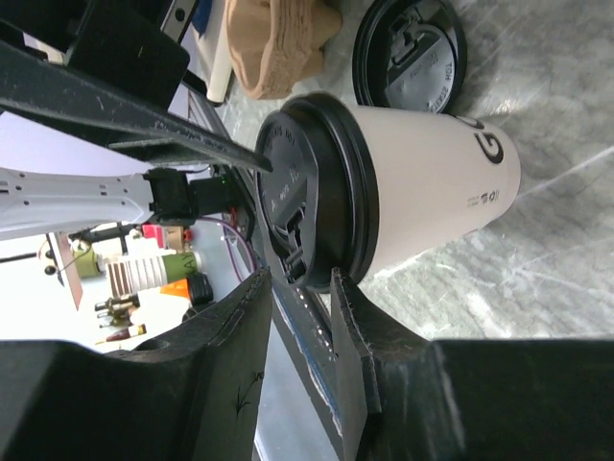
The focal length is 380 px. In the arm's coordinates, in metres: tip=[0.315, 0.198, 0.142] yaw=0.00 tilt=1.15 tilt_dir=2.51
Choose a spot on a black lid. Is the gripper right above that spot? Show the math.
Black lid: at (318, 206)
Going straight down, the gripper lands at: (382, 256)
Offset right in the picture ≈ 0.002 m
Offset up in the picture ≈ 0.027 m
Picture right, in the arm's axes = (cos(yaw), sin(yaw)) = (cos(0.00), sin(0.00)) = (1.000, 0.000)
Picture up, in the arm's axes = (-sin(yaw), cos(yaw)) = (0.000, 1.000)
Move = offset right · picture right + offset up · picture up = 0.002 · (1.000, 0.000) + 0.027 · (0.000, 1.000) = (0.002, 0.027) m
Goal = tip + move = (0.315, 0.198) + (0.002, 0.027) = (0.317, 0.225) m
Length of the move = √(0.002² + 0.027²) = 0.027 m
Lined up (within 0.02 m)? 0.027 ≥ 0.02, so no
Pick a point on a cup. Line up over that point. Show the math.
Cup: at (371, 186)
Going straight down, the gripper lands at: (382, 256)
Offset right in the picture ≈ 0.010 m, ignoring height (the point only appears left of the landing spot because of the viewpoint)
Offset up in the picture ≈ 0.034 m
Picture right, in the arm's axes = (cos(yaw), sin(yaw)) = (cos(0.00), sin(0.00)) = (1.000, 0.000)
Picture up, in the arm's axes = (-sin(yaw), cos(yaw)) = (0.000, 1.000)
Move = offset right · picture right + offset up · picture up = 0.010 · (1.000, 0.000) + 0.034 · (0.000, 1.000) = (0.010, 0.034) m
Goal = tip + move = (0.315, 0.198) + (0.010, 0.034) = (0.325, 0.232) m
Length of the move = √(0.010² + 0.034²) = 0.035 m
Lined up before moving (within 0.02 m)? 0.035 ≥ 0.02, so no
